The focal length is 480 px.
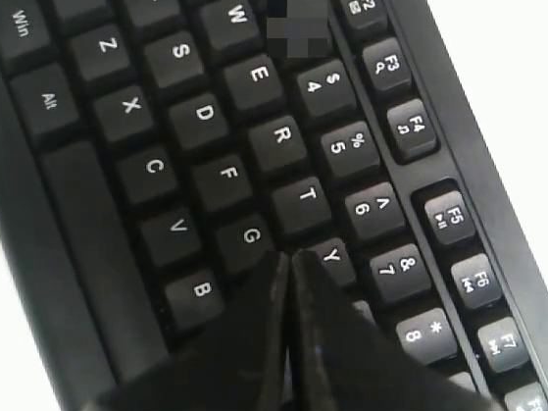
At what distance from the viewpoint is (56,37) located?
0.14 m

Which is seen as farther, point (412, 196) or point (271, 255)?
point (412, 196)

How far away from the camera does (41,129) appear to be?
139 millimetres

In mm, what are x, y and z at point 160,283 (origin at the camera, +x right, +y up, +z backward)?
(-32, -22, -140)

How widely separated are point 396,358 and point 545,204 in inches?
4.44

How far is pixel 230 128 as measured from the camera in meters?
0.14

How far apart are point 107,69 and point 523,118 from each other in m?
0.13

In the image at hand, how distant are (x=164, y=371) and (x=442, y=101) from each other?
111 millimetres

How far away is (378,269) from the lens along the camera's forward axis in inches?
5.40

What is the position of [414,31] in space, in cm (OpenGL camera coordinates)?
(4.1, 5.1, -13.9)

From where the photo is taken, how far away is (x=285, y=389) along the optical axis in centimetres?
13.7

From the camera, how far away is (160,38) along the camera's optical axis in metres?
0.14

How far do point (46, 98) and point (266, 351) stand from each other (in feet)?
0.35

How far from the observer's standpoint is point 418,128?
5.38 inches

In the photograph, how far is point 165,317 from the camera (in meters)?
0.14

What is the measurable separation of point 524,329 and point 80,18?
154 mm

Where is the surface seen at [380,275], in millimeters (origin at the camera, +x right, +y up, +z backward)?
(30, -20, -137)

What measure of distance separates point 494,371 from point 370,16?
106mm

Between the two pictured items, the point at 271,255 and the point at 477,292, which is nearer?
the point at 271,255

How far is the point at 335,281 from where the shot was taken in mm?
138
